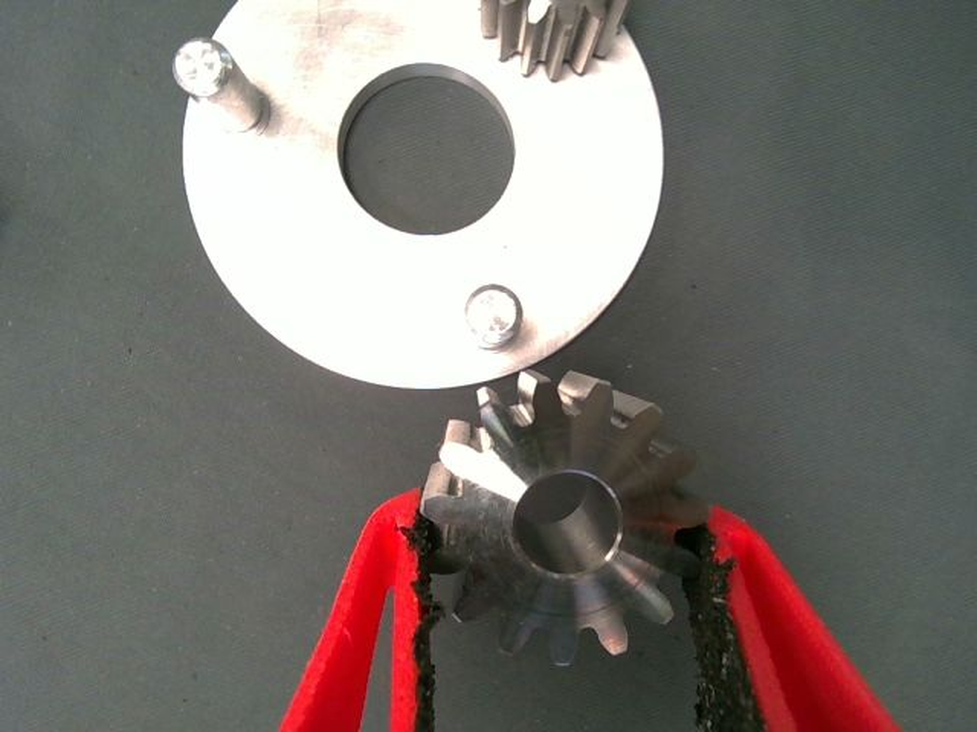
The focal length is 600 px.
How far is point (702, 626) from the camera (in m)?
0.083
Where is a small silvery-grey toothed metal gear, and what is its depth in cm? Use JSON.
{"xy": [557, 507], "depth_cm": 8.4}
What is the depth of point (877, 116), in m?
0.185
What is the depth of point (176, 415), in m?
0.170
